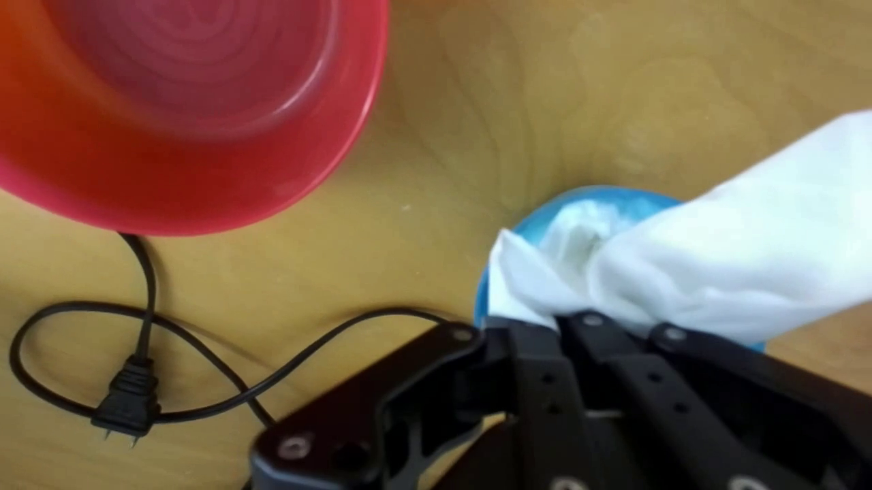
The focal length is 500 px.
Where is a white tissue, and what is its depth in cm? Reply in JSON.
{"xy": [746, 263], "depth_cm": 13.0}
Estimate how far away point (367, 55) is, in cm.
12.9
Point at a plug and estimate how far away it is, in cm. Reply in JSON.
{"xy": [128, 410], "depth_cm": 22.2}
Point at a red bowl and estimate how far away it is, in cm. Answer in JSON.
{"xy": [189, 103], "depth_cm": 16.4}
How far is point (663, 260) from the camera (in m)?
0.132
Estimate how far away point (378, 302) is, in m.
0.228
